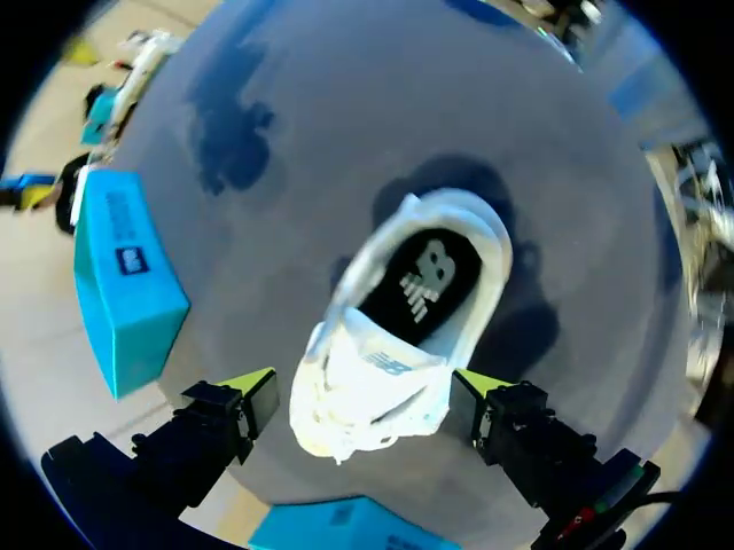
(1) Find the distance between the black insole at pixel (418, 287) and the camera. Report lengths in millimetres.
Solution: About 177 millimetres
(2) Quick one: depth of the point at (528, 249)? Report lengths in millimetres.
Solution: About 189 millimetres
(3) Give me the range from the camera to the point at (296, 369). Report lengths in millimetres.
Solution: About 264 millimetres
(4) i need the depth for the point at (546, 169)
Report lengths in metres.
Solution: About 0.170 metres
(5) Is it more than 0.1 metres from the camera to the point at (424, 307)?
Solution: Yes
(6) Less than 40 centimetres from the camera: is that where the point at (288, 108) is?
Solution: Yes
